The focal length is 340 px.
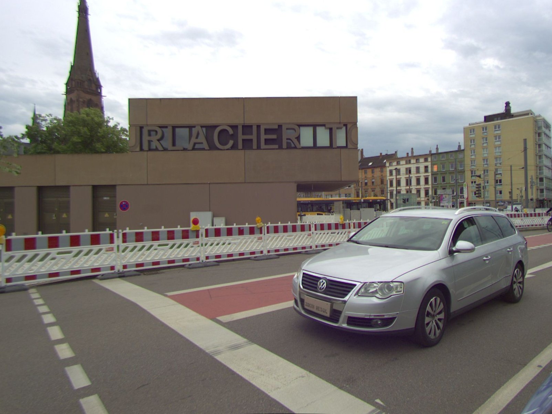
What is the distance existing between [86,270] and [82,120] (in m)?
64.0

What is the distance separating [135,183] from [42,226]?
5.75m

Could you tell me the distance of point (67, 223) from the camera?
19.6 m

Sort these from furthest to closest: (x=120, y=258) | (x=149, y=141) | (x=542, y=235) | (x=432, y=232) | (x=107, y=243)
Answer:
(x=149, y=141) > (x=542, y=235) > (x=120, y=258) > (x=107, y=243) > (x=432, y=232)

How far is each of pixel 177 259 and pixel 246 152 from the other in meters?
10.9

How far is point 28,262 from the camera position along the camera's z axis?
10401mm

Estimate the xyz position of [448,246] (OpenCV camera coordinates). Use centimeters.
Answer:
(211, 47, 412)

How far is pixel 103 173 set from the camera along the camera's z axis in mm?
19271

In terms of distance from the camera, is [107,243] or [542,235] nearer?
[107,243]

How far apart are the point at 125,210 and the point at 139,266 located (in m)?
11.8

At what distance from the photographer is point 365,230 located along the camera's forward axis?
5332mm

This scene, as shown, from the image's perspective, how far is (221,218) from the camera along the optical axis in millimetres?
18663

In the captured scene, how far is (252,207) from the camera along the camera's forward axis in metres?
19.2

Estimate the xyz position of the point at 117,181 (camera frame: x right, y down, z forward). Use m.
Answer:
(-8.77, -1.36, 19.26)

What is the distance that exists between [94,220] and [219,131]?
8.47m

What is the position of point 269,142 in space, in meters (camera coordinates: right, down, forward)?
(-0.35, -3.51, 19.41)

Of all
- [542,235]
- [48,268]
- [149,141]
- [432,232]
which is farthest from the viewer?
[149,141]

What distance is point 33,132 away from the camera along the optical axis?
63056mm

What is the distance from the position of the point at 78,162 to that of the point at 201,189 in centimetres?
694

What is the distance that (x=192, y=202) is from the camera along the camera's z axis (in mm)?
19179

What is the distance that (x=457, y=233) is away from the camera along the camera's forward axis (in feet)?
16.9

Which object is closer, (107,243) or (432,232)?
(432,232)

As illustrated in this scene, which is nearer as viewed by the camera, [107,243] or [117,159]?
[107,243]
